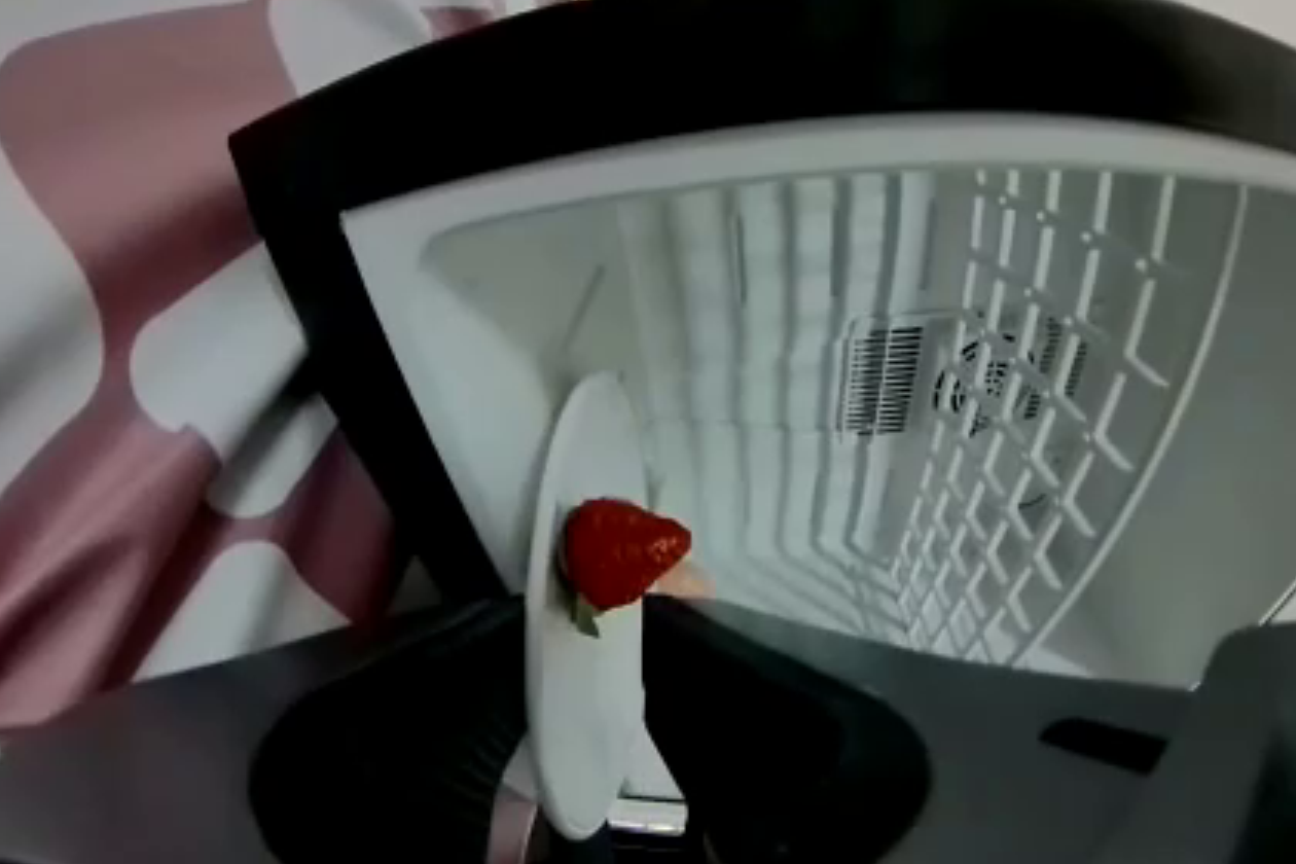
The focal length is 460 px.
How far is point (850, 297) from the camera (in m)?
0.266
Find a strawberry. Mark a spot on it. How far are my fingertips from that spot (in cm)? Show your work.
Where the fingertips would meet: at (626, 594), depth ≈ 11.0 cm
Strawberry: at (624, 550), depth ≈ 11.9 cm
Forward = object depth - fingertip depth = 11.9 - 11.0 = 0.9 cm
Right of the fingertips ≈ 0.0 cm
Down from the fingertips ≈ -0.8 cm
Total distance = √(forward² + right² + down²) = √(0.9² + 0.0² + (-0.8)²) = 1.2 cm
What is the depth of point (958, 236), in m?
0.220
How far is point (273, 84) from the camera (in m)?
0.103
